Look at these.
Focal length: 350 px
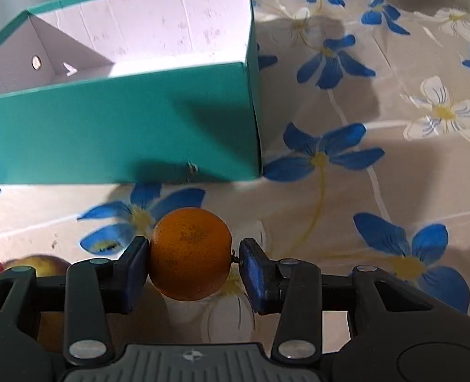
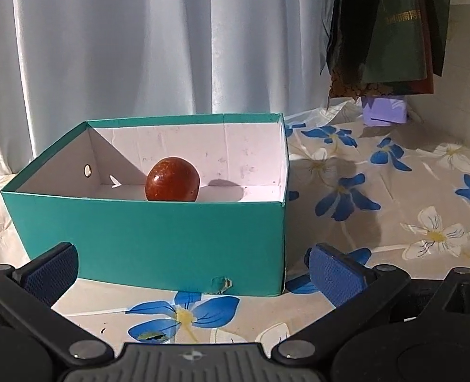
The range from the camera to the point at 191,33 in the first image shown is 39.1 centimeters.
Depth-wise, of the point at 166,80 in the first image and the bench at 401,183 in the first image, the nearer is the point at 166,80 in the first image.
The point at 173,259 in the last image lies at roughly 32.1 centimeters from the camera.
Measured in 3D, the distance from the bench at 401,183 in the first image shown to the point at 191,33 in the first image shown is 29.0 centimeters.
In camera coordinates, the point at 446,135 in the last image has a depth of 58.4 centimeters.
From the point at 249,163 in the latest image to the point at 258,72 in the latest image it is 23.3 centimeters.
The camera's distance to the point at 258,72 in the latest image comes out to 63.8 centimeters.
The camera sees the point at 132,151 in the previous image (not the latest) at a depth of 25.9 centimeters.
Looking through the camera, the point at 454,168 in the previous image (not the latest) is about 26.6 centimeters away.
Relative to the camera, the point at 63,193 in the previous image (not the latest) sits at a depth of 29.8 centimeters.
